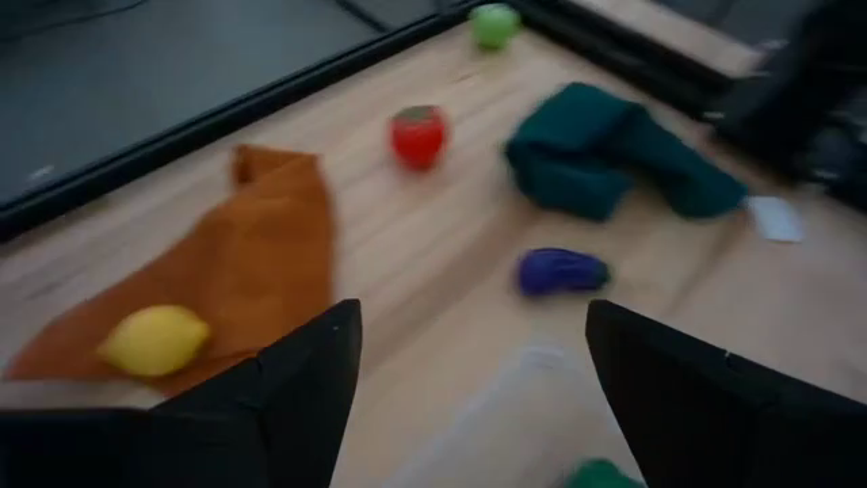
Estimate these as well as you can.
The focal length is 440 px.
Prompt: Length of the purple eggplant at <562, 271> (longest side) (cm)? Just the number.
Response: 6.7

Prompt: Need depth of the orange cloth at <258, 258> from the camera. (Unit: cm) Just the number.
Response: 29.8

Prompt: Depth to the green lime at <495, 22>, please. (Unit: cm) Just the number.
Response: 50.3

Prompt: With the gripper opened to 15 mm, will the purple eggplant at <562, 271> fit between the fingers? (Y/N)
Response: N

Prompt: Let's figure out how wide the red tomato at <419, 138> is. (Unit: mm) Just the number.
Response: 50

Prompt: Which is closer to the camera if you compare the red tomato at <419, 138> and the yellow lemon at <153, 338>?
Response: yellow lemon

